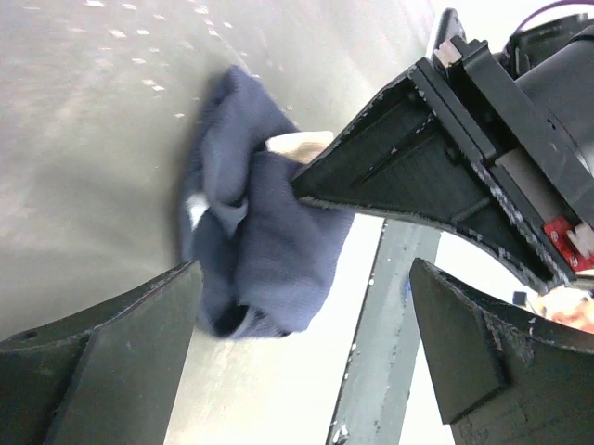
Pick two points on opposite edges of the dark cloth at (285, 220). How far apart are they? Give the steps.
Physical size ~ 8.4 cm
Opposite edges: (182, 187), (344, 239)
Size in pixels = sqrt((344 - 182)**2 + (239 - 187)**2) = 170 px
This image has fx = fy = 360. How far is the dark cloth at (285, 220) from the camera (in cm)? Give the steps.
Distance = focal length * physical size / size in pixels = 360 * 8.4 / 170 = 17.8 cm
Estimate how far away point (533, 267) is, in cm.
12.9
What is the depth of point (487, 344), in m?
0.085
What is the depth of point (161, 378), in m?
0.110
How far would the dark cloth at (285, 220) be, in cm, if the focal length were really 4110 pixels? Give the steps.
Distance = focal length * physical size / size in pixels = 4110 * 8.4 / 170 = 203.1 cm
